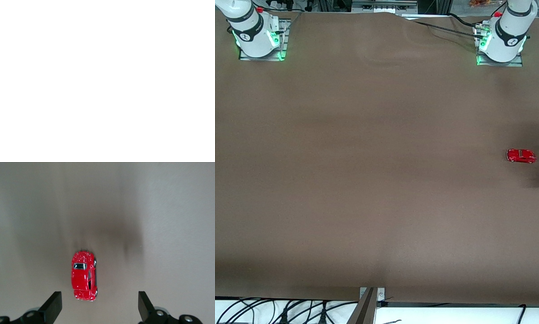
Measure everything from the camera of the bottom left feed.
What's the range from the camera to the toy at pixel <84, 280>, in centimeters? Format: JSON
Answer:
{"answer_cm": 19}
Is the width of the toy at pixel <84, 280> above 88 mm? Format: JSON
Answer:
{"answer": false}
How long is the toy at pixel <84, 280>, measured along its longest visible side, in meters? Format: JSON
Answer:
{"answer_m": 0.08}
